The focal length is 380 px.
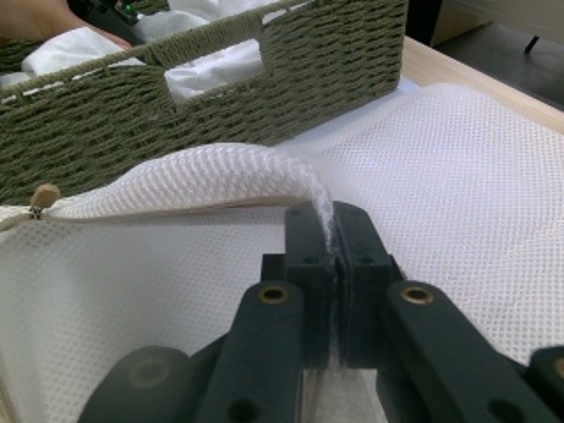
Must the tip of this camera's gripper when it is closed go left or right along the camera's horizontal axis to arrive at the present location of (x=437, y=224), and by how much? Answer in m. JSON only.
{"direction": "right", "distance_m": 0.100}

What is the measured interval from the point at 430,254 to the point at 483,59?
1.759 meters

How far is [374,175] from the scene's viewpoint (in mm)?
308

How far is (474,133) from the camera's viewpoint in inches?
12.89

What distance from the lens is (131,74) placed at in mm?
268

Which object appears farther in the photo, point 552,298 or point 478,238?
point 478,238

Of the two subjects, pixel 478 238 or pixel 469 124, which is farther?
pixel 469 124

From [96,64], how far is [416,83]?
13.32 inches

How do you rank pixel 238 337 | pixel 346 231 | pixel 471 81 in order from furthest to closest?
pixel 471 81 → pixel 346 231 → pixel 238 337

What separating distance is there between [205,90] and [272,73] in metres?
0.057

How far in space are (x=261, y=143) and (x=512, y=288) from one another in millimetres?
228

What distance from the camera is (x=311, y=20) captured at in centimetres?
30.7

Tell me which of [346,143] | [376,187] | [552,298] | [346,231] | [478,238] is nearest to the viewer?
[346,231]

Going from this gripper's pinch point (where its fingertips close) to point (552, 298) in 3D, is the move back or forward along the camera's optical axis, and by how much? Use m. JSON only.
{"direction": "forward", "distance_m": 0.113}

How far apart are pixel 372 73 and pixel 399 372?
351mm

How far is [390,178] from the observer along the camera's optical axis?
0.304 m

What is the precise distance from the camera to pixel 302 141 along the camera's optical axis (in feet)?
1.182

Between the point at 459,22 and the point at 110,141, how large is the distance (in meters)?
1.891

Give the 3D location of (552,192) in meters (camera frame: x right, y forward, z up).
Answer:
(0.199, 0.276, 0.014)

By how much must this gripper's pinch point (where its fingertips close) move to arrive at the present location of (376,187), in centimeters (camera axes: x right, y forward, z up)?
(6.3, 18.7, 2.5)

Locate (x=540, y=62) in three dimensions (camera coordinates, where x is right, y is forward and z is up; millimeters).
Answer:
(1098, 1591, 634)

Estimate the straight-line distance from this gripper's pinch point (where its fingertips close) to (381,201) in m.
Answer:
0.188

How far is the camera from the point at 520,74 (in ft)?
5.090

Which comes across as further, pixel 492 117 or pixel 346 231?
pixel 492 117

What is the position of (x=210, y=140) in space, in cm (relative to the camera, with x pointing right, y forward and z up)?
(-6.0, 32.6, 6.0)

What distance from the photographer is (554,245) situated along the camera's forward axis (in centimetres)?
24.8

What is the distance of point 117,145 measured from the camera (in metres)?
0.291
